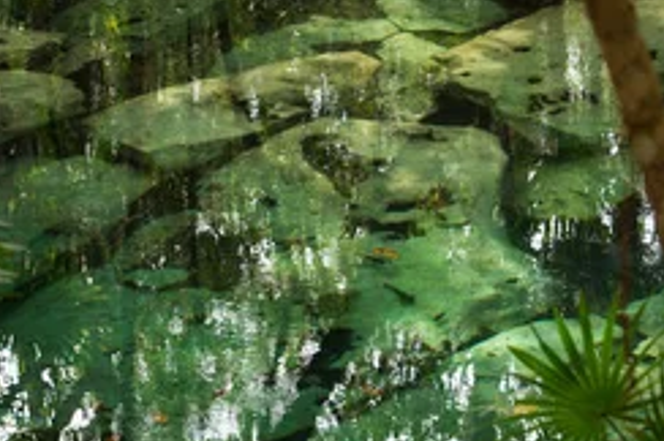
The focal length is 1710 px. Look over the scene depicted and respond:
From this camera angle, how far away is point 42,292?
5092 mm

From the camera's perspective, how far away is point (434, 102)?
661 centimetres

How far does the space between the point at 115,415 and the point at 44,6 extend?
3.85 meters

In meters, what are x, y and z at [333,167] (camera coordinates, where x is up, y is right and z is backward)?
(0.19, 0.00, -6.00)

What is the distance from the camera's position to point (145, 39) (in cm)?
746

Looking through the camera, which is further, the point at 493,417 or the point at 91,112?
the point at 91,112

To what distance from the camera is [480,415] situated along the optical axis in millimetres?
4439

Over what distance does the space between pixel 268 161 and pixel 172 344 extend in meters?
1.35

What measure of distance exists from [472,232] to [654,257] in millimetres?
569

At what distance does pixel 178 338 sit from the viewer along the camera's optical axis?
4885 mm

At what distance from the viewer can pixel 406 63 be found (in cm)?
706

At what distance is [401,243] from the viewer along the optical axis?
5.41 m

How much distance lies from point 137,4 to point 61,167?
2.11 m

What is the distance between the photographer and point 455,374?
15.2 ft

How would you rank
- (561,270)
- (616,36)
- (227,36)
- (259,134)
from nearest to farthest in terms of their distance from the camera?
1. (616,36)
2. (561,270)
3. (259,134)
4. (227,36)

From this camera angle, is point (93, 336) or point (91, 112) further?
point (91, 112)

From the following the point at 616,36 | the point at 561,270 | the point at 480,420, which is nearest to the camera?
the point at 616,36

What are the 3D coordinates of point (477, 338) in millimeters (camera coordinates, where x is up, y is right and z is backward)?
(-326, 400, -4809)

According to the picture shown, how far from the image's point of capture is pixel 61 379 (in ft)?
15.2

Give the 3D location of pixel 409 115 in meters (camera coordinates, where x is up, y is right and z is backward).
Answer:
(0.39, 0.29, -6.47)

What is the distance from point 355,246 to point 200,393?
100 centimetres

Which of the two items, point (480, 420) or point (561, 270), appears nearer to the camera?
point (480, 420)

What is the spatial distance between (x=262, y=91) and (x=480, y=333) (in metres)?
2.21
